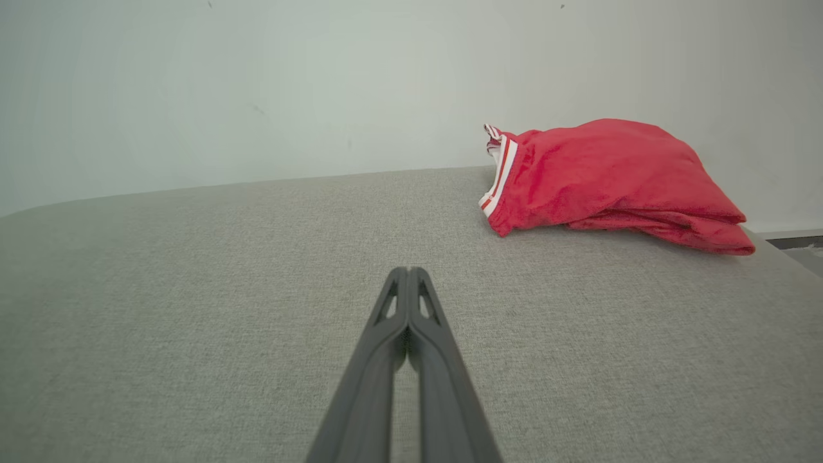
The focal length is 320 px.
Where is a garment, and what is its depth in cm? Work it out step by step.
Location: (598, 175)
Endpoints: (496, 172), (721, 190)
Apparent size = √((721 − 496)² + (190 − 172)²) = 226 px
True size ≈ 18.1 cm
Distance = focal length × true size / apparent size = 320 × 18.1 / 226 = 25.6 cm
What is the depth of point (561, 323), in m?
0.201
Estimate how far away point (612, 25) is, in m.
0.489
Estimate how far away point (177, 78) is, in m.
0.534
